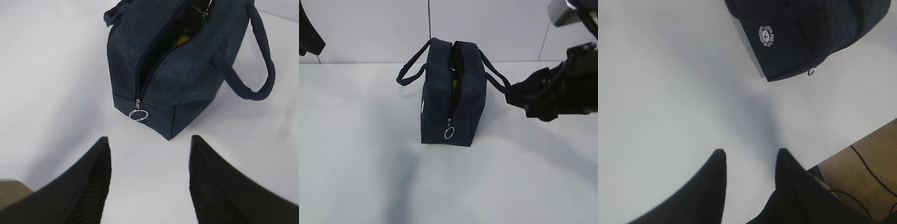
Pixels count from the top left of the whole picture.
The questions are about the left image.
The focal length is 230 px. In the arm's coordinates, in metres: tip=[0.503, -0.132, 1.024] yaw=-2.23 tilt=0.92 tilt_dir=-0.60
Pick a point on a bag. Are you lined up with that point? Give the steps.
Bag: pixel (196, 70)
Spot straight below the gripper: (160, 200)
Gap right in the image ≈ 0.051 m
Gap up in the image ≈ 0.125 m
Image right, in the arm's axes = (cos(yaw), sin(yaw)) = (cos(-2.23), sin(-2.23)) = (-0.612, -0.790)
Image up, in the arm's axes = (-sin(yaw), cos(yaw)) = (0.790, -0.612)
Move = gap right × image right + gap up × image up = 0.051 × (-0.612, -0.790) + 0.125 × (0.790, -0.612) = (0.068, -0.117) m
Goal = tip + move = (0.503, -0.132) + (0.068, -0.117) = (0.571, -0.249) m
Length of the move = √(0.068² + (-0.117)²) = 0.135 m
Lined up (within 0.02 m)? 0.135 ≥ 0.02, so no
